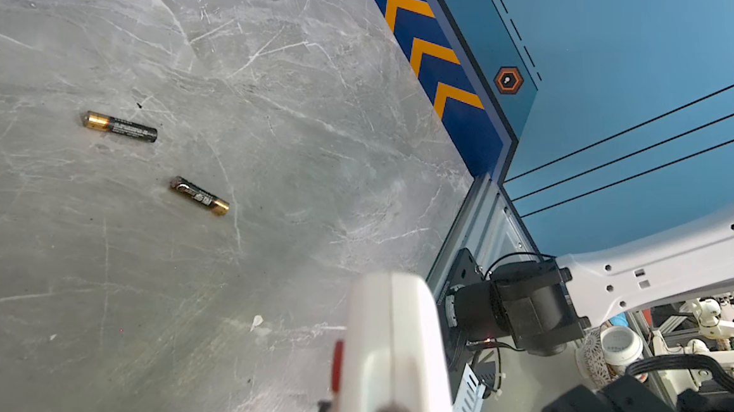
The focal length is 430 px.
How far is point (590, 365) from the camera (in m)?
0.756
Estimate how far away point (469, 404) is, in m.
0.494
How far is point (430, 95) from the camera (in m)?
0.764
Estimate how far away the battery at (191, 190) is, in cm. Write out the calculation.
Actual size ≈ 4.5 cm
Opposite edges: (171, 179), (227, 211)
Size in the image = √((227 - 171)² + (211 - 179)²) = 64 px
Depth = focal length · actual size / size in the image = 430 · 4.5 / 64 = 30.2 cm
